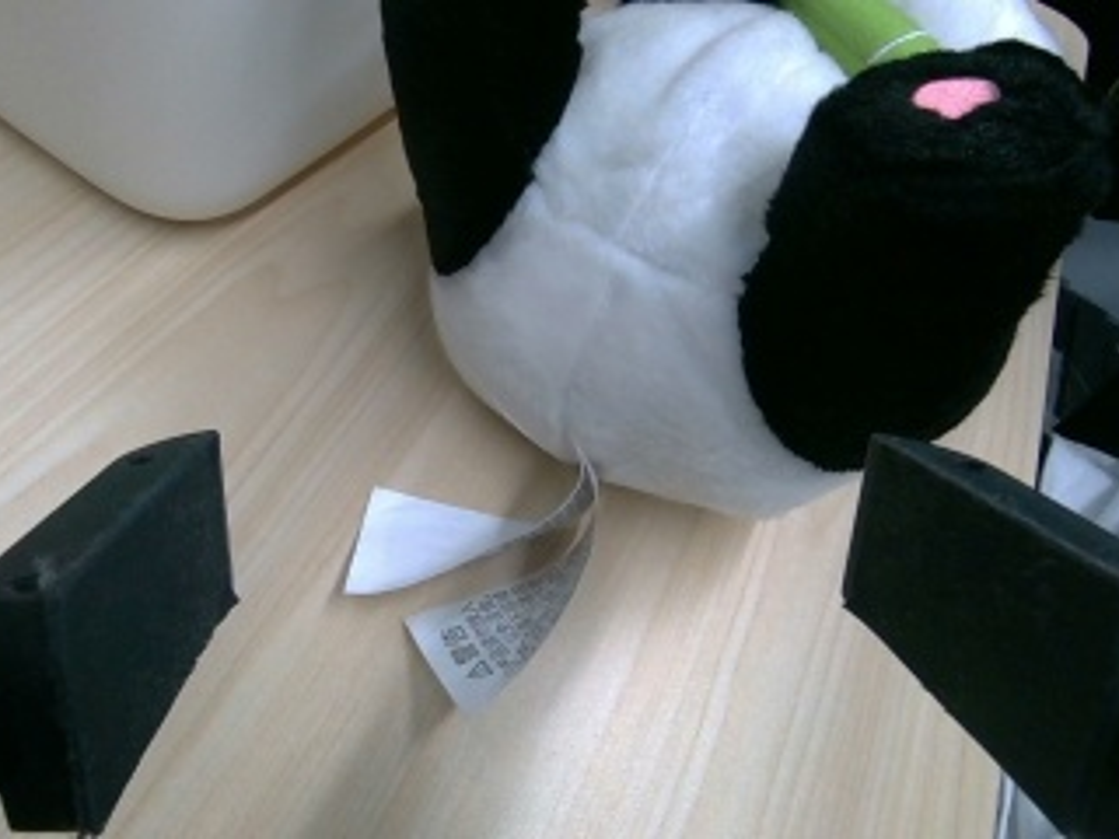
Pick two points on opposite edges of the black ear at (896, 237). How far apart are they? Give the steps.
True size ~ 4.6 cm
Endpoints: (789, 173), (1023, 314)
Size in pixels = sqrt((1023 - 789)**2 + (314 - 173)**2) = 273 px
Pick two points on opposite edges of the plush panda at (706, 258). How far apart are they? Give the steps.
True size ~ 12.6 cm
Endpoints: (431, 258), (1054, 258)
Size in pixels = 1054 - 431 = 623 px
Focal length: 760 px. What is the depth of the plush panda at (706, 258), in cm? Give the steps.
Distance from the camera = focal length * true size / size in pixels = 760 * 12.6 / 623 = 15.4 cm
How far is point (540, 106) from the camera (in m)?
0.164
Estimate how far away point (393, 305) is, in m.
0.241
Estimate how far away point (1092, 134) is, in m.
0.116
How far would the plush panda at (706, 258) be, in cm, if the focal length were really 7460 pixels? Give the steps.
Distance from the camera = focal length * true size / size in pixels = 7460 * 12.6 / 623 = 150.9 cm
